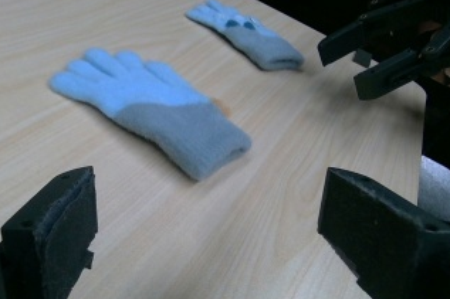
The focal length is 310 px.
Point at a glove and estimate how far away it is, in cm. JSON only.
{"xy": [141, 94], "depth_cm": 20.4}
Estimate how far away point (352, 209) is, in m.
0.08
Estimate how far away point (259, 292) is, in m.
0.14
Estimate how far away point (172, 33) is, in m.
0.30
